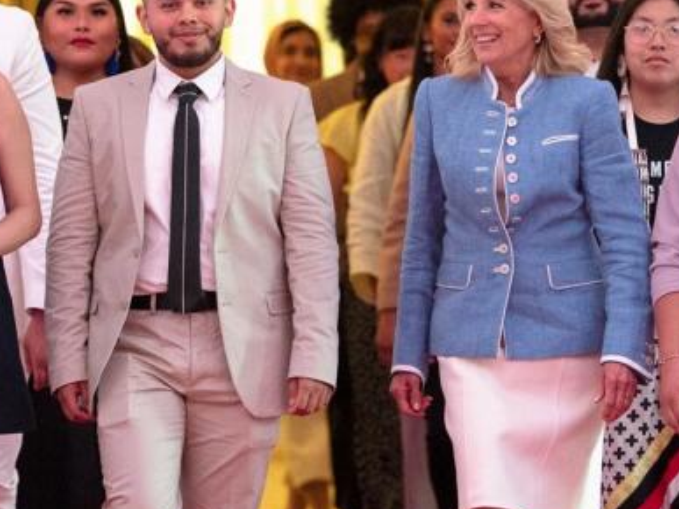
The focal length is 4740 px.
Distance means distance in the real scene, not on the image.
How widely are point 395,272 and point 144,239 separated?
2694 mm

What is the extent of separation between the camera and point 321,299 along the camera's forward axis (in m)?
9.03

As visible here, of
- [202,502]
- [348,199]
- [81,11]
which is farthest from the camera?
[348,199]

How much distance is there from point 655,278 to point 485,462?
49 cm

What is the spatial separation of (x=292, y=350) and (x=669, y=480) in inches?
52.2

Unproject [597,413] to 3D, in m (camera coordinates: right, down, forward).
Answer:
(0.50, 0.31, 9.23)

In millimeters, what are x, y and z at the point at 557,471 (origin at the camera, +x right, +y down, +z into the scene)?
(422, 420, 9201)

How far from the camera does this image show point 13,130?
9.09 meters

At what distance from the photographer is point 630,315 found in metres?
9.09

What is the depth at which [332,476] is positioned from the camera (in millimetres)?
16352

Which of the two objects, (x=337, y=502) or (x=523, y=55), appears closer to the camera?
(x=523, y=55)

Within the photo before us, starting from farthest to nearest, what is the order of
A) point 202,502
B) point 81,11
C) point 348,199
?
point 348,199 > point 81,11 > point 202,502

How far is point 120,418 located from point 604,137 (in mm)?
1104

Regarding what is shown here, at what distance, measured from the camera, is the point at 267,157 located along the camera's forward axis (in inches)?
357

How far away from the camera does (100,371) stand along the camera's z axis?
29.5 ft

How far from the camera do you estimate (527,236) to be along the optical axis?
9228 mm

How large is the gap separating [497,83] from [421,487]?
3.93 m

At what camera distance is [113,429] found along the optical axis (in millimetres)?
8999

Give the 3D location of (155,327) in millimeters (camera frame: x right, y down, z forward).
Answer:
(-350, 138, 9004)

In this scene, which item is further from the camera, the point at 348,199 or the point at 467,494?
the point at 348,199

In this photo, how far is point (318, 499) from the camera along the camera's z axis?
1658cm

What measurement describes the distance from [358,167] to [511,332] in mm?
4056

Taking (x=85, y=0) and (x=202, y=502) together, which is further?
(x=85, y=0)
